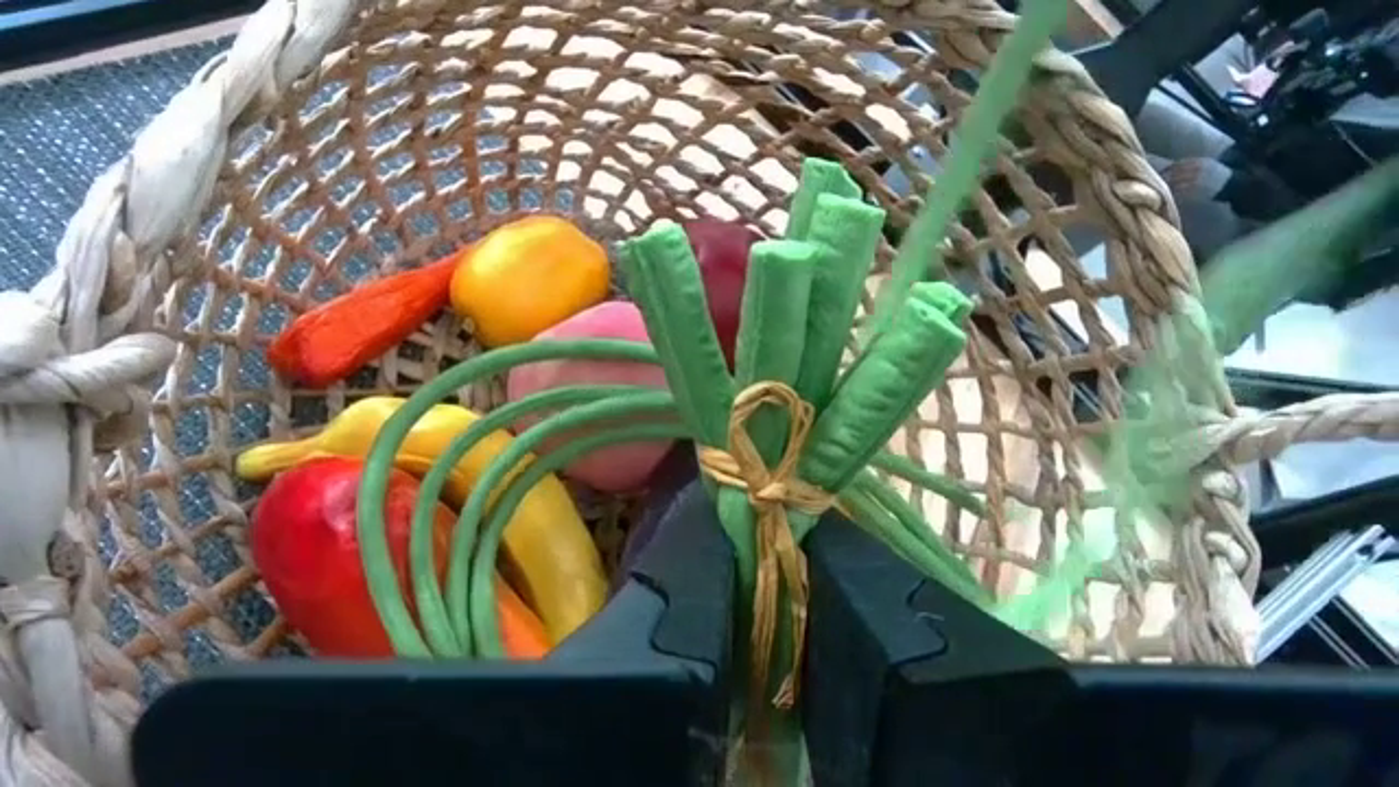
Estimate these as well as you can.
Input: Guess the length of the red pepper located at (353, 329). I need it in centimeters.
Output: Approximately 7.4 centimeters.
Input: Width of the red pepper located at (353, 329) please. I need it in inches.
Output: Looks like 1.1 inches.
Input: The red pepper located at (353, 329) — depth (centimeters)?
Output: Looks like 27.2 centimeters.
